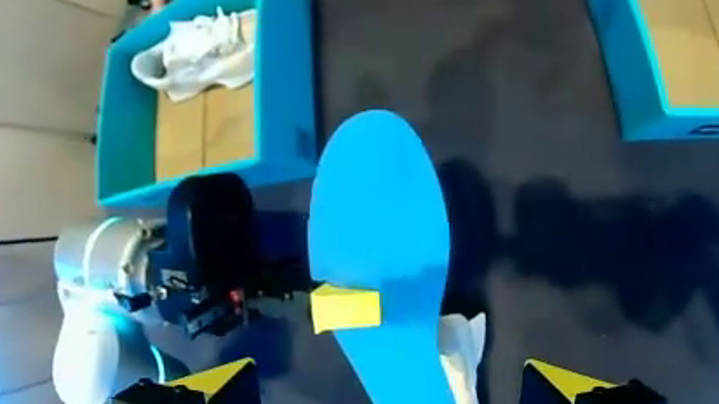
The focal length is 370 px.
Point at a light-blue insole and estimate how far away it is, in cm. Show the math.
Position in the image: (378, 230)
Edge pixels: (329, 283), (444, 277)
Size in pixels = √((444 − 329)² + (283 − 277)²) = 115 px
Physical size ≈ 7.0 cm
Depth = focal length × physical size / size in pixels = 370 × 7.0 / 115 = 22.5 cm
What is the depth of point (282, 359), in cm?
53.8
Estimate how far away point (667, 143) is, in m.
0.366
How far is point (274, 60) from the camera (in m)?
0.390
